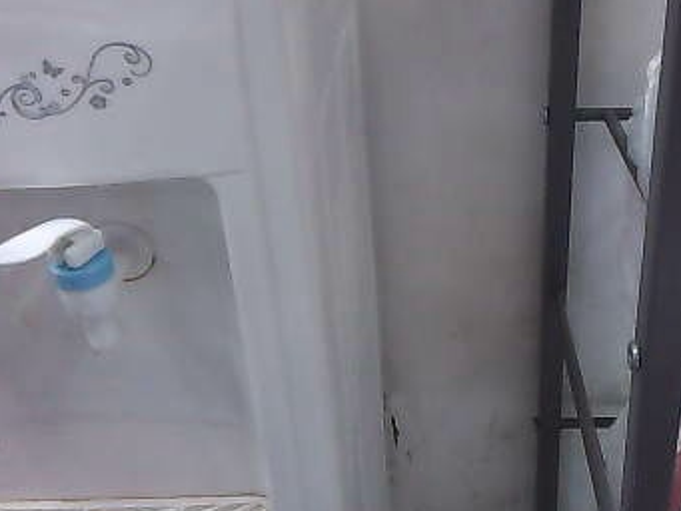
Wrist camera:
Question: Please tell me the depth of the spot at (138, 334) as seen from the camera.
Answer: ~19.0 inches

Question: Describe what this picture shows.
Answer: It shows part of a pale water dispenser with a tap and a printed swirl design, next to a plain wall and a dark metal frame.

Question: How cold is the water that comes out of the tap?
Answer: I can't tell the water's temperature from a photo.

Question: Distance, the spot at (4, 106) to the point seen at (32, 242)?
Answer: ~2.1 inches

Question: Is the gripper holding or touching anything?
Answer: No gripper is visible in the photo, and nothing is seen being held.

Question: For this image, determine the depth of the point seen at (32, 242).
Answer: ~15.0 inches

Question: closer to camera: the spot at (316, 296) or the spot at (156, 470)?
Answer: the spot at (316, 296)

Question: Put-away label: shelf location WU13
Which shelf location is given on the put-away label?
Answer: WU13

